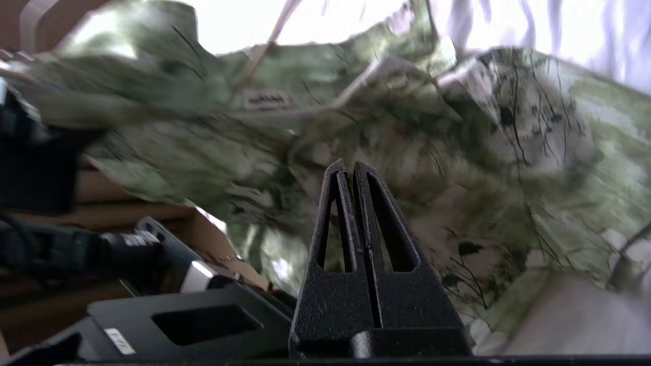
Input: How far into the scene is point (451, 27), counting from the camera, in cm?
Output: 33.1 cm
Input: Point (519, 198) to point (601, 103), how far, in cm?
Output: 9.5 cm
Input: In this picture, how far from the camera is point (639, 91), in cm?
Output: 24.5 cm
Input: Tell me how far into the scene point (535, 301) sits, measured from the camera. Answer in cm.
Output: 27.9 cm
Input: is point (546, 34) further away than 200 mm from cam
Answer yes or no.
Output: yes
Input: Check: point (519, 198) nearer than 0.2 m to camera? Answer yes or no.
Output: no
